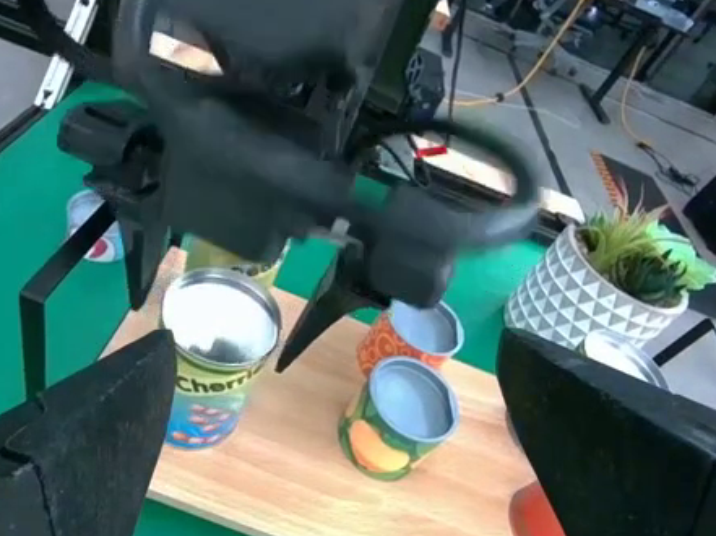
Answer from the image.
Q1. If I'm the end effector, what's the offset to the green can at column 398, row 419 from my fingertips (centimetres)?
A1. 5.3 cm right, 15.6 cm down and 18.9 cm forward, gripper frame.

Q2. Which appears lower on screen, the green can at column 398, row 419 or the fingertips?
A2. The green can at column 398, row 419 is lower in the picture.

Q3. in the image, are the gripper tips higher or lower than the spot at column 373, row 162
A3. In the image, the gripper tips appear lower than the spot at column 373, row 162.

